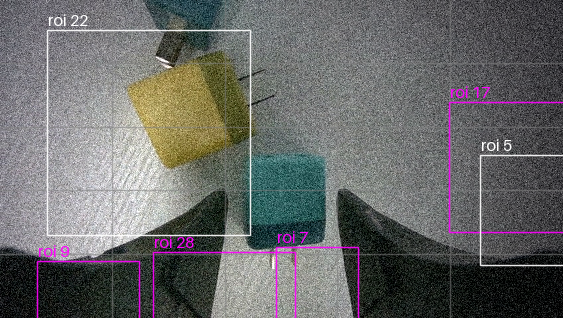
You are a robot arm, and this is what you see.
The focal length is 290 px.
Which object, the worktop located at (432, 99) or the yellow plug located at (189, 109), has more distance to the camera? The worktop
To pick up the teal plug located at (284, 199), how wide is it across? ~4.1 cm
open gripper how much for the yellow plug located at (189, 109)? ~4.4 cm
